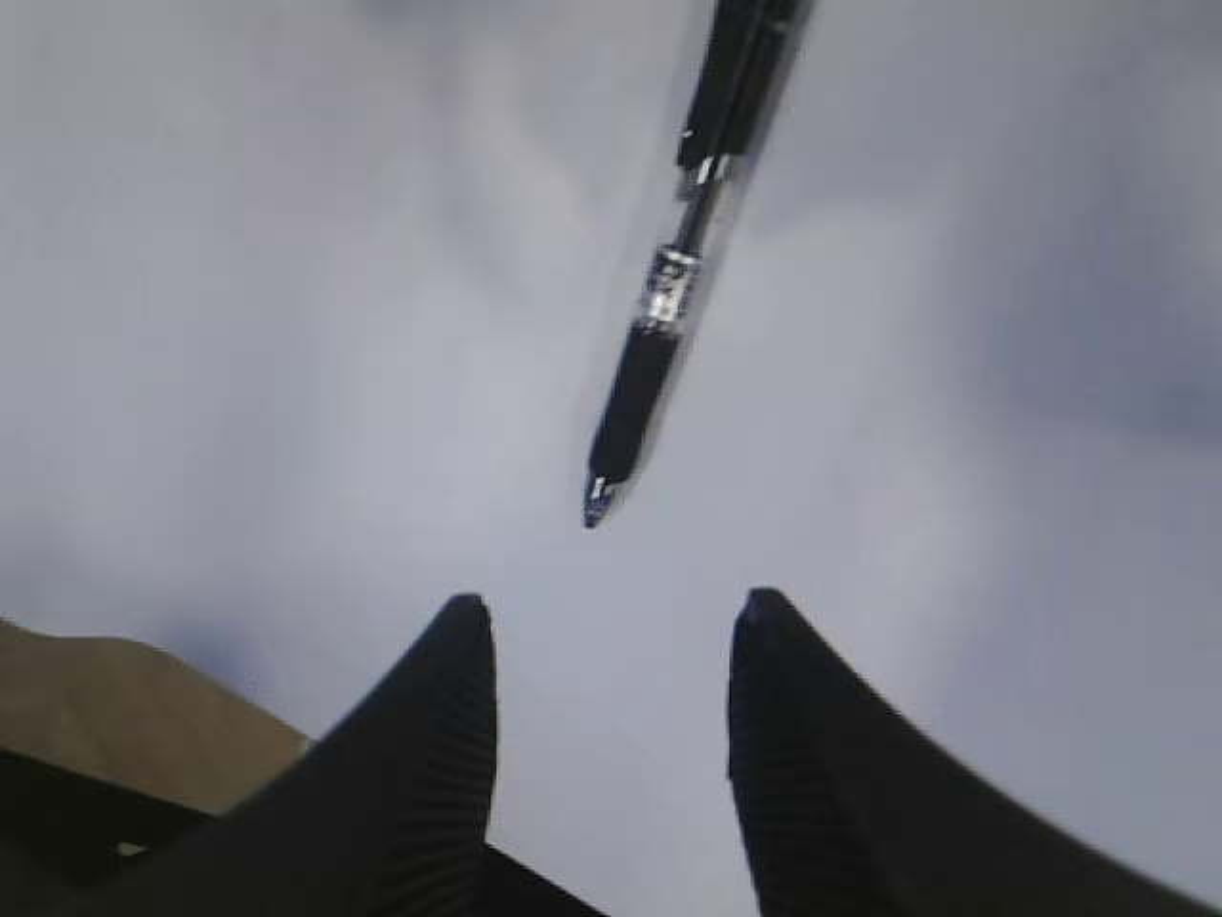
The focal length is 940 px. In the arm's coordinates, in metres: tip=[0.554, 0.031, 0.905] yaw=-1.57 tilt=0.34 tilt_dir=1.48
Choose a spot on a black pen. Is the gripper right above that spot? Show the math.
Black pen: at (749, 39)
Going straight down, the gripper lands at: (752, 359)
Error right in the image ≈ -0.005 m
Error up in the image ≈ 0.068 m
Image right, in the arm's axes = (cos(yaw), sin(yaw)) = (cos(-1.57), sin(-1.57)) = (0.001, -1.000)
Image up, in the arm's axes = (-sin(yaw), cos(yaw)) = (1.000, 0.001)
Move = error right · image right + error up · image up = -0.005 · (0.001, -1.000) + 0.068 · (1.000, 0.001) = (0.068, 0.005) m
Goal = tip + move = (0.554, 0.031) + (0.068, 0.005) = (0.622, 0.036) m
Length of the move = √(0.068² + 0.005²) = 0.068 m
Lined up (within 0.02 m)? 0.068 ≥ 0.02, so no
